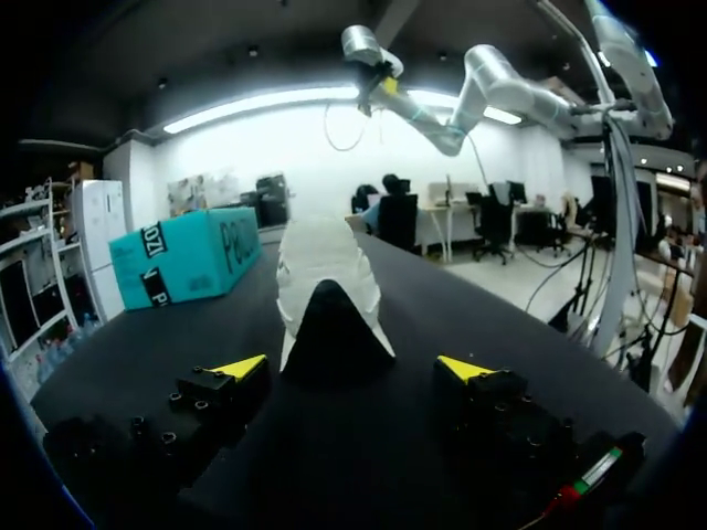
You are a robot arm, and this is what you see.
Need to know if the spot at pixel <523, 194> is further from the camera than the spot at pixel <399, 426>. (yes/no) yes
Where along the depth axis is the spot at pixel <400, 377>, counting from the camera? Round it. Spell it out. sixteen centimetres
is the spot at pixel <303, 191> further away than 660 centimetres from cam
(yes/no) no
What's the depth to the spot at pixel <263, 158>? Round it. Spell it out. two hundred eighty-three centimetres
what depth is the spot at pixel <523, 287> at
Round it. Spell it out. one hundred ninety-seven centimetres
Distance, the spot at pixel <323, 148> to the spot at pixel <399, 426>? Round it. Spell it out. three hundred thirty-nine centimetres
